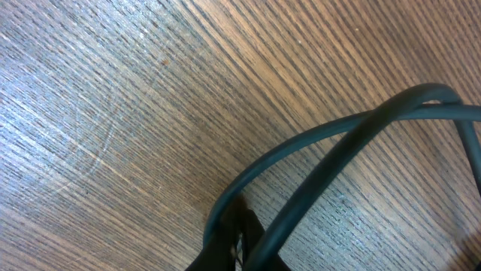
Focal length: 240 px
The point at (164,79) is 0 mm above the table.
